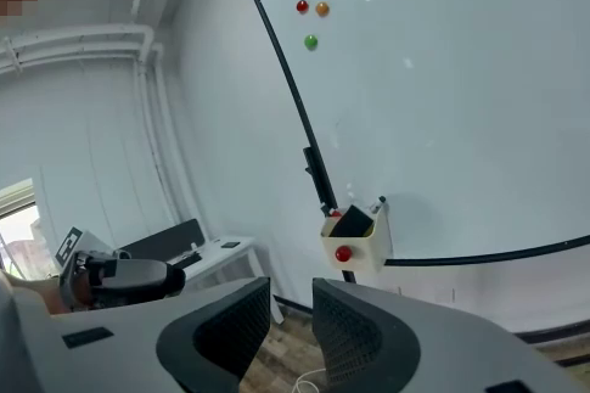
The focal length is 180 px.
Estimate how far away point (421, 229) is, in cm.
32.1
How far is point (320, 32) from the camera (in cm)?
33.3
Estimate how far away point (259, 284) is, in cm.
10.0
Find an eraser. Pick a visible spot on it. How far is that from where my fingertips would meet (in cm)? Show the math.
Where the fingertips would meet: pixel (284, 273), depth ≈ 10.7 cm
Eraser: pixel (355, 219), depth ≈ 32.6 cm
Forward = object depth - fingertip depth = 32.6 - 10.7 = 21.9 cm
Right of the fingertips ≈ 11.8 cm
Down from the fingertips ≈ 0.7 cm
Distance = √(forward² + right² + down²) = √(21.9² + 11.8² + 0.7²) = 24.9 cm
